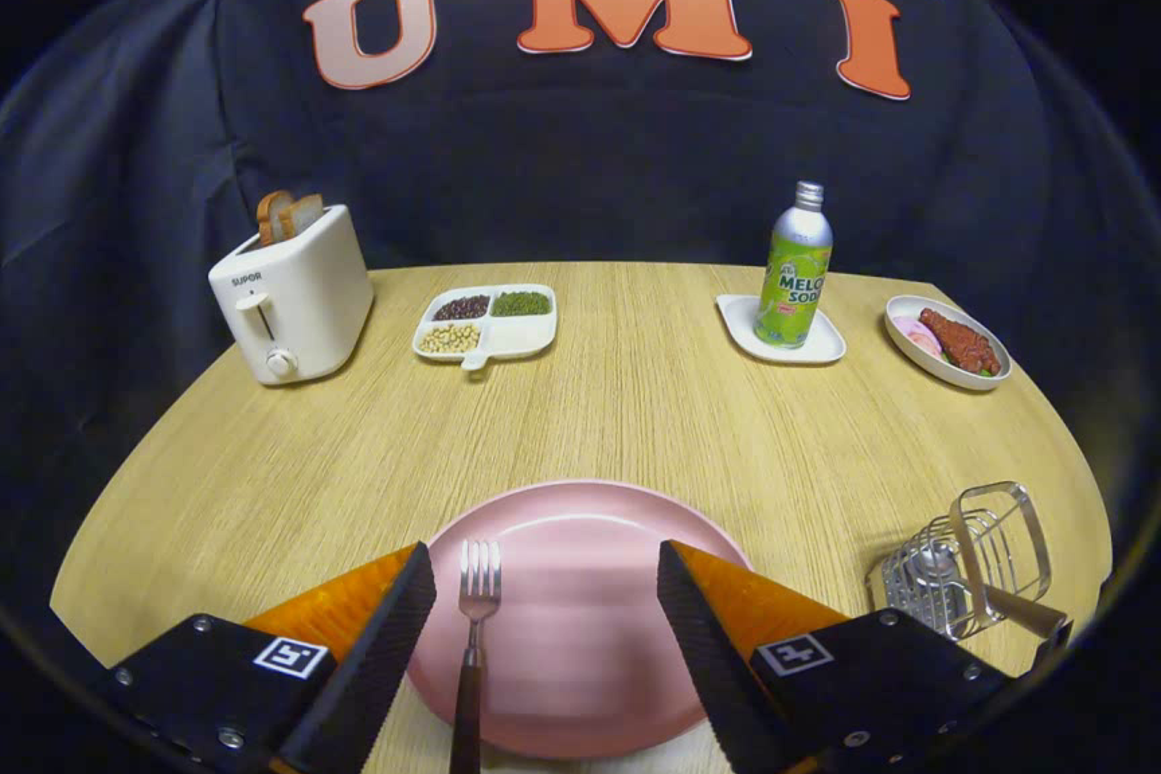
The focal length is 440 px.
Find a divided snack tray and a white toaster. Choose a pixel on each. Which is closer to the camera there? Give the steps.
Divided snack tray: at (516, 336), depth ≈ 45.3 cm
White toaster: at (289, 286), depth ≈ 34.3 cm
Depths: 34.3 < 45.3
Answer: white toaster
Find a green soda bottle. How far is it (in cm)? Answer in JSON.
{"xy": [802, 239], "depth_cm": 33.7}
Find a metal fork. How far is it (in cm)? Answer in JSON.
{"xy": [480, 551], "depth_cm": 25.0}
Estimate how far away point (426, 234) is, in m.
0.714
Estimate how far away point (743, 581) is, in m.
0.108
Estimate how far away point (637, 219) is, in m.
0.637
